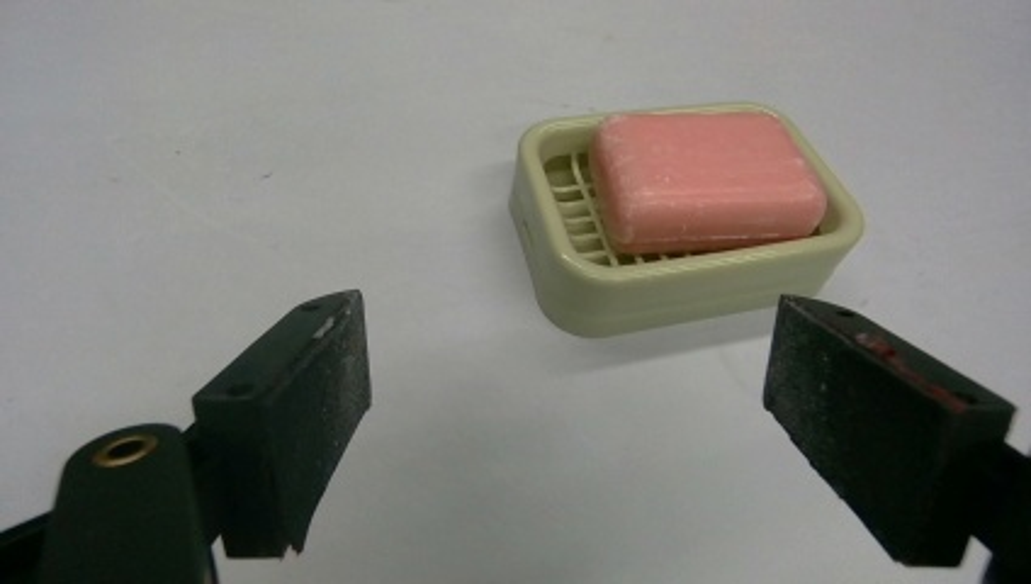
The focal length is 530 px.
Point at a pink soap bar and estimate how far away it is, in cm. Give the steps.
Position in the image: (706, 181)
Opposite edges: (595, 185), (819, 178)
Size in pixels = √((819 - 595)² + (185 - 178)²) = 224 px
True size ≈ 7.9 cm
Distance from the camera = focal length × true size / size in pixels = 530 × 7.9 / 224 = 18.7 cm
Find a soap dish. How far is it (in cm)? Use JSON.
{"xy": [611, 293], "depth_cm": 17.7}
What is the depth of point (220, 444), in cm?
6.5
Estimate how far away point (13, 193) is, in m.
0.214
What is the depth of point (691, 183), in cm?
18.1
